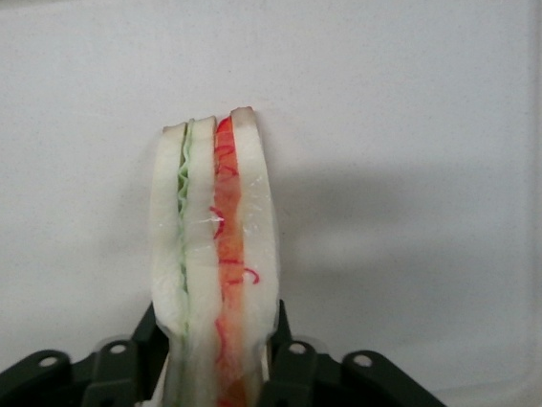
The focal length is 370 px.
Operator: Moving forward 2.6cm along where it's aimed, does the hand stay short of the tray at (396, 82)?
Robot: yes
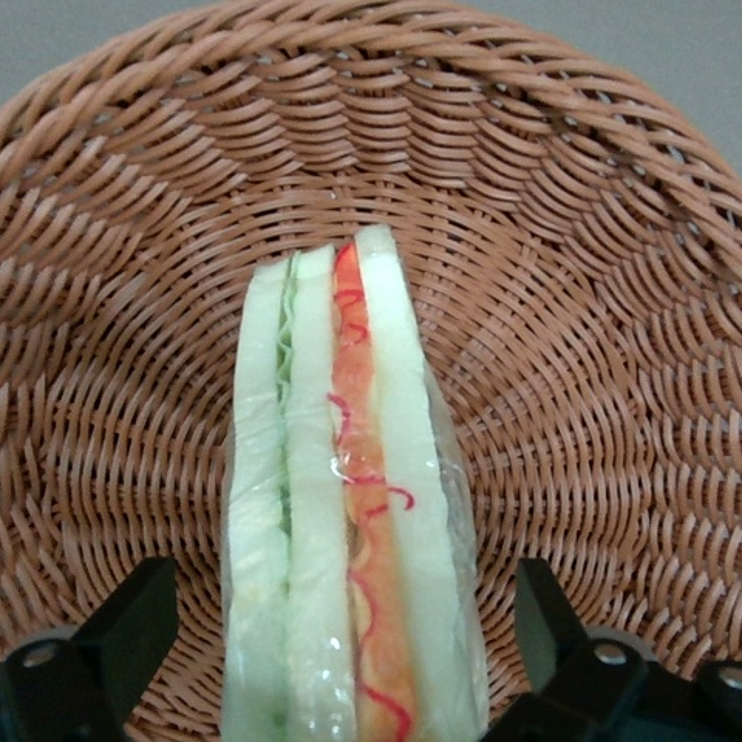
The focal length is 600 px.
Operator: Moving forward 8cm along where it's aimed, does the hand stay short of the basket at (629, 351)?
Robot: no
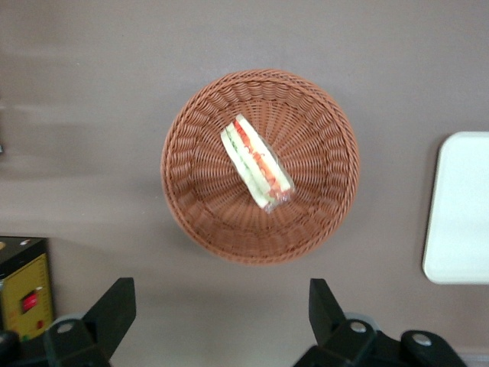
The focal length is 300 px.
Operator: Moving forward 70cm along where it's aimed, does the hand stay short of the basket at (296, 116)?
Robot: no
